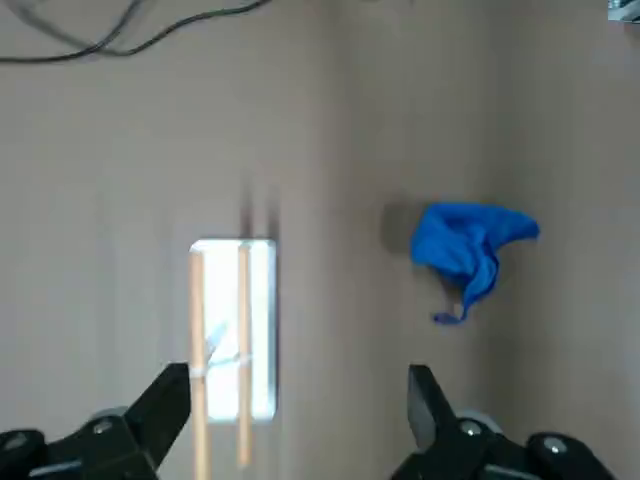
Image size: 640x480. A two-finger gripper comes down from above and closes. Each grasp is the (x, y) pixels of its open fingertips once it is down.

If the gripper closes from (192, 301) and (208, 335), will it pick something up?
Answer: No

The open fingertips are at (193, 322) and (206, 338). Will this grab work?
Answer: No

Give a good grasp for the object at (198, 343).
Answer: [[184, 318], [215, 315]]

